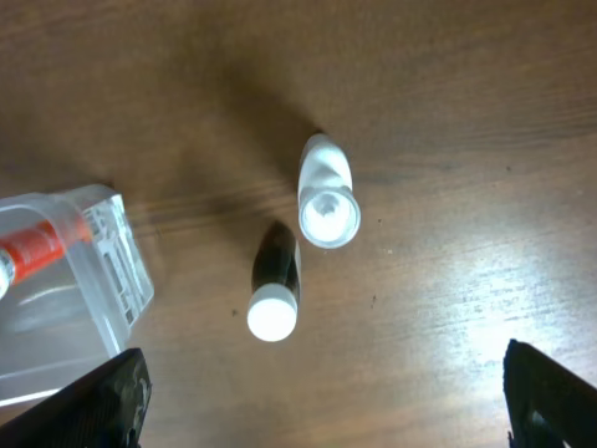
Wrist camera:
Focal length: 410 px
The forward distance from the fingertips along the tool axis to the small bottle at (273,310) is 0.125 metres.
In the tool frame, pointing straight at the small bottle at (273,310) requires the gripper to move down.
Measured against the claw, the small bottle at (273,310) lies left.
